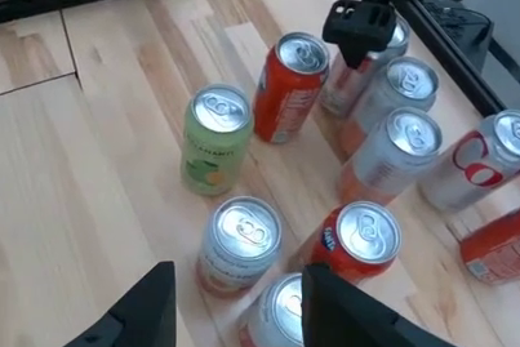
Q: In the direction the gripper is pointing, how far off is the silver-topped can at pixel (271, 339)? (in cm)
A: 16.9 cm.
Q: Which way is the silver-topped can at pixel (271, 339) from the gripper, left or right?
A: Right.
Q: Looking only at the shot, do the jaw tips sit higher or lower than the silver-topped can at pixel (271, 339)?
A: Higher.
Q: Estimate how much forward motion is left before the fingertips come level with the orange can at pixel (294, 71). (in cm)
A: 32.4 cm.
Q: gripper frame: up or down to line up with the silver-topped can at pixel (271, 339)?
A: Down.
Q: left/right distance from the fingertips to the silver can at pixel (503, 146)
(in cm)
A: 27.1 cm right.
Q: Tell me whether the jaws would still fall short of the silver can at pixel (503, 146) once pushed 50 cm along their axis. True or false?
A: False.
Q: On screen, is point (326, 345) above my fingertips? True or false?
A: False.
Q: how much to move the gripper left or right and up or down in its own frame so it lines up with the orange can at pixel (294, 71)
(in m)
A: 0.076 m right; 0.041 m up.
